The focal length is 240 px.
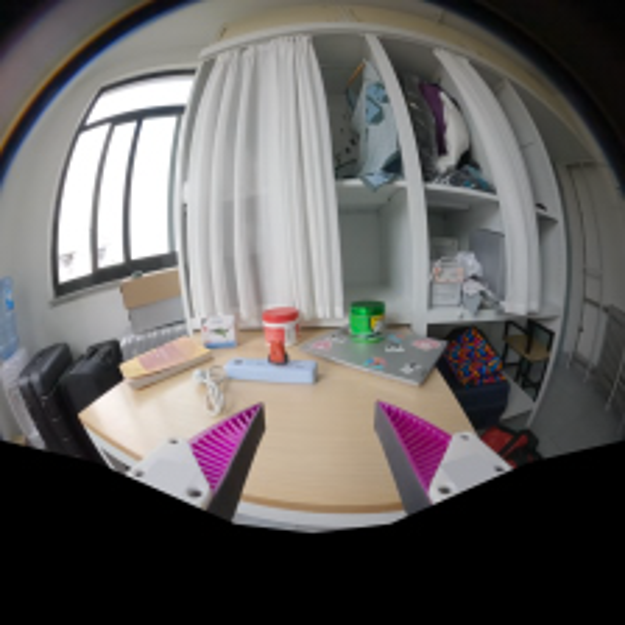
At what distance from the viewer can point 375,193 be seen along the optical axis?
2.604ft

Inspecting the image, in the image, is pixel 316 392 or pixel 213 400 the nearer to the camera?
pixel 213 400

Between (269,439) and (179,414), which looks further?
(179,414)

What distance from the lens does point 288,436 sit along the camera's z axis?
1.007 ft

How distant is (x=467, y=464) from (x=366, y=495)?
0.622 ft

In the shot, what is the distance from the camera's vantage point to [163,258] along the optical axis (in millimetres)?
1231

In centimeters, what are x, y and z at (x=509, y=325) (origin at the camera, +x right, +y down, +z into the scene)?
(132.2, 8.9, 123.8)

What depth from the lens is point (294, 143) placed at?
0.590 meters

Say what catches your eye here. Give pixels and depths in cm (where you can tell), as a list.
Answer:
- wooden table (313, 425): 32.9 cm
- green cup (364, 322): 57.0 cm
- window (118, 182)
- red cup (280, 333): 62.0 cm
- cardboard box (154, 302): 90.8 cm

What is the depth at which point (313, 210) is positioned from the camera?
631 mm

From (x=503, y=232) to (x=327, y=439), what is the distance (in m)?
0.788

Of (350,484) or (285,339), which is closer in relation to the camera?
(350,484)

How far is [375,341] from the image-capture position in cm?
57.7

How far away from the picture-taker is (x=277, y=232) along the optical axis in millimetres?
684

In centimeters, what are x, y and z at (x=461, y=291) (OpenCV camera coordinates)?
(50.4, -6.9, 71.6)

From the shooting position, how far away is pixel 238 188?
2.079 feet

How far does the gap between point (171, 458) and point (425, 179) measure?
90.6cm

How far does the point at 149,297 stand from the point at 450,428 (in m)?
1.117
